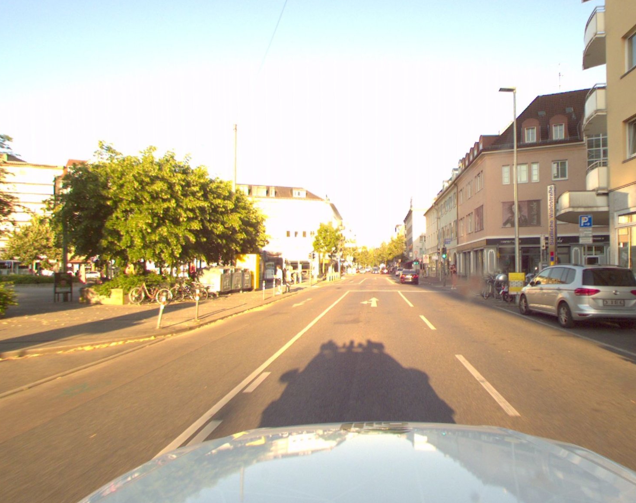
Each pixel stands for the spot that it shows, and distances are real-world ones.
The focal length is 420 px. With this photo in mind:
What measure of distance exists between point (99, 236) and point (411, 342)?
1552 cm

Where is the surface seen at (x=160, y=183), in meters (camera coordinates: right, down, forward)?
(-6.62, -2.86, 19.08)

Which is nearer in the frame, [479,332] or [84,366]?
[84,366]

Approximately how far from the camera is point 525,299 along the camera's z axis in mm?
12735

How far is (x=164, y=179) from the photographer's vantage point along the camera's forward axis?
1983 cm

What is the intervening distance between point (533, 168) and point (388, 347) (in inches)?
1213

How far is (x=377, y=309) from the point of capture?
46.9ft

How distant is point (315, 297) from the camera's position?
72.8ft

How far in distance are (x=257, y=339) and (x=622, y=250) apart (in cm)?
1419

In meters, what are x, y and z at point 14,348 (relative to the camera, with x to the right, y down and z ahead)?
(-5.77, 1.87, 8.85)

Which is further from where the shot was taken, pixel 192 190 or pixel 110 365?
pixel 192 190

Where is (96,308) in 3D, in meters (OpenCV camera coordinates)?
(-8.16, 2.13, 16.82)

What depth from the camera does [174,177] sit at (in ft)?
66.4

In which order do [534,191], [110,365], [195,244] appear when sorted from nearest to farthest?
[110,365] → [195,244] → [534,191]

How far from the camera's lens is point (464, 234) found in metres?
43.0

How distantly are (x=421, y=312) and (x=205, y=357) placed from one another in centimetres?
777

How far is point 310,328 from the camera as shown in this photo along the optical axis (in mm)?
10463

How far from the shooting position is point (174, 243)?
1977 centimetres

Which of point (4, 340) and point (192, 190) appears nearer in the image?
point (4, 340)

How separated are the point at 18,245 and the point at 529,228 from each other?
4407 centimetres

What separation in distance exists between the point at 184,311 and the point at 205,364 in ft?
29.2

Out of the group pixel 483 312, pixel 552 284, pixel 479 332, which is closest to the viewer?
pixel 479 332

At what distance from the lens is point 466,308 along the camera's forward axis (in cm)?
1432
